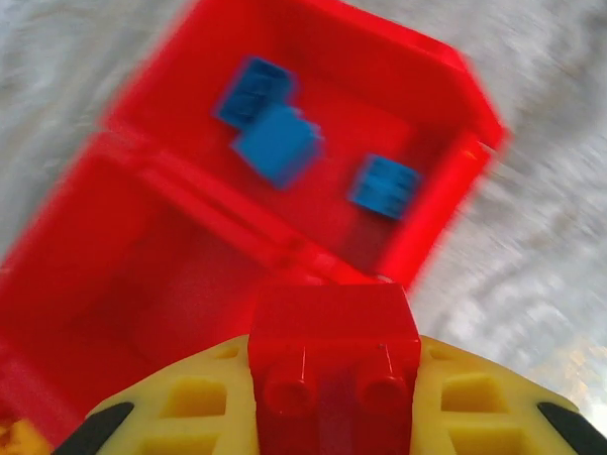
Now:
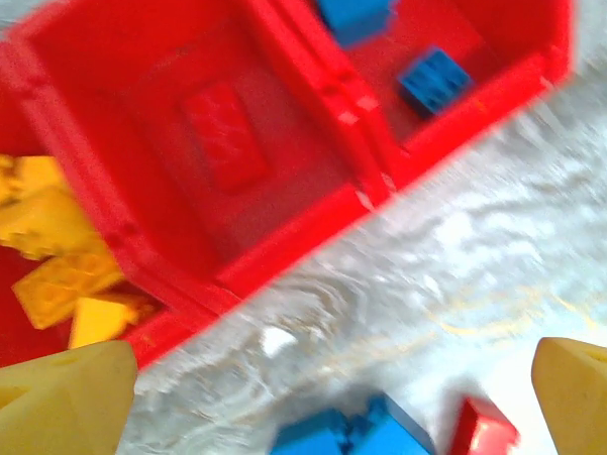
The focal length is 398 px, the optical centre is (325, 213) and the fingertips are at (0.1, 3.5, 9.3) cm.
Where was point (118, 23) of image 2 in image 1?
[63, 260]
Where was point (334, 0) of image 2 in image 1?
[260, 152]
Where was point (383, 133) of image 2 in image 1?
[353, 275]
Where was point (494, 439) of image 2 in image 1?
out of view
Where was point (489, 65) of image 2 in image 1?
[428, 149]
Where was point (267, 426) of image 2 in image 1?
out of view
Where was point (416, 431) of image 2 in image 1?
out of view
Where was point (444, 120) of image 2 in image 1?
[410, 230]
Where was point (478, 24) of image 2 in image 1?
[403, 115]
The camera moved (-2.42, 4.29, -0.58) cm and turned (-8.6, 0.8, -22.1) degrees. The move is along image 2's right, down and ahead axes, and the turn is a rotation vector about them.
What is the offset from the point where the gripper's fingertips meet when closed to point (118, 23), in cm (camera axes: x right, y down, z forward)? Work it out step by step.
In image 1: (63, 260)
Lens distortion: small
With the camera's turn undone = (63, 260) rotated by (8.6, -0.8, 22.1) degrees = (65, 96)
Shift in y = 96 - 23 = 73 px
Pixels from centre = 96 - 213 = -117 px
Depth = (focal length * move down - pixels from centre * move ahead) / shift = (398 * 4.29 - (-117) * (-0.58)) / 73 = (1707.42 - 67.86) / 73 = 1639.56 / 73 = 22.5 cm
Right of the camera ~ -11.9 cm
Down from the camera ~ -10.9 cm
Offset = (right, down, depth) - fingertips = (-11.9, -10.9, 22.5) - (0.1, 3.5, 9.3) = (-12.0, -14.4, 13.2) cm
Would closing now pinch that exact spot? no
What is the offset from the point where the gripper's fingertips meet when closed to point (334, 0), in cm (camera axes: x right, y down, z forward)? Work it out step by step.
In image 1: (260, 152)
Lens distortion: small
With the camera's turn undone = (260, 152) rotated by (8.6, -0.8, 22.1) degrees = (292, 68)
Shift in y = 68 - 0 = 68 px
Pixels from centre = 68 - 213 = -145 px
Depth = (focal length * move down - pixels from centre * move ahead) / shift = (398 * 4.29 - (-145) * (-0.58)) / 68 = (1707.42 - 84.1) / 68 = 1623.32 / 68 = 23.9 cm
Right of the camera ~ 0.5 cm
Down from the camera ~ -12.9 cm
Offset = (right, down, depth) - fingertips = (0.5, -12.9, 23.9) - (0.1, 3.5, 9.3) = (0.4, -16.4, 14.6) cm
Would closing now pinch that exact spot? no
